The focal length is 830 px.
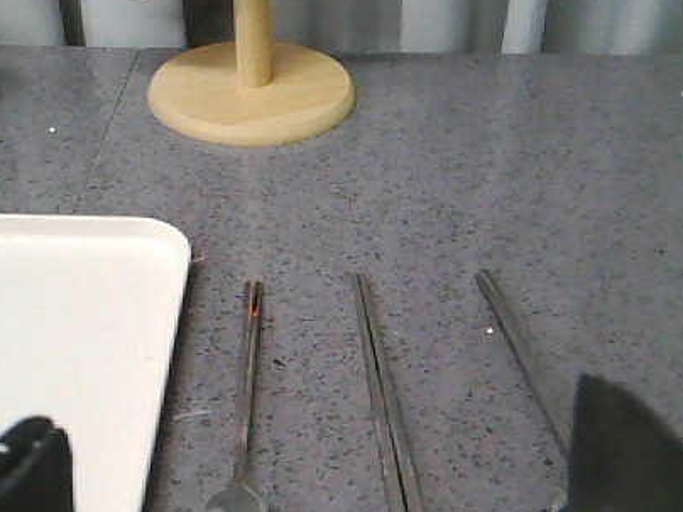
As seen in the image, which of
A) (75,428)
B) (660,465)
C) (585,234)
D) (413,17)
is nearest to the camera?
(660,465)

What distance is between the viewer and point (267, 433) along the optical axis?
1.167ft

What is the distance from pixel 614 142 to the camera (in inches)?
22.48

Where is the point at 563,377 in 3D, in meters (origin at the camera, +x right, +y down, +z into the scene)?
(0.102, 0.056, 0.390)

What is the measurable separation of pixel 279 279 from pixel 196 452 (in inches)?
4.66

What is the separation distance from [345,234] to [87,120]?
21.5 centimetres

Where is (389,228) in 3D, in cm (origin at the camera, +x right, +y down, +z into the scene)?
(2.8, -1.6, 47.9)

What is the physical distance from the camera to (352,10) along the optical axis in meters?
0.681

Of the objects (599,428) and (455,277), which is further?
(455,277)

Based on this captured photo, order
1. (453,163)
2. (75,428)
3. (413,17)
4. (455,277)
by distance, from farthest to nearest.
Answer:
(413,17), (453,163), (455,277), (75,428)

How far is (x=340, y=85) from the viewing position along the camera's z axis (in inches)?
23.59

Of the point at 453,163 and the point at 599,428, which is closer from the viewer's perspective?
the point at 599,428

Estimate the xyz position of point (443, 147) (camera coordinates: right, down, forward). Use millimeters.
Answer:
(68, -72, 558)

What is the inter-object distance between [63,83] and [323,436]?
0.380 metres

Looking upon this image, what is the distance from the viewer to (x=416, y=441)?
35.6cm

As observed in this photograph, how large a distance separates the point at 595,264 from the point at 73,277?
0.279m

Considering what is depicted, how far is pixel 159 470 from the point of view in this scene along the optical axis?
338 millimetres

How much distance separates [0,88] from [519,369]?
427 millimetres

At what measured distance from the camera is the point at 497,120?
0.589 meters

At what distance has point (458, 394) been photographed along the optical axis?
1.242 ft

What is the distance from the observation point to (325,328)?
1.343 ft

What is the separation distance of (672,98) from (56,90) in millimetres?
452
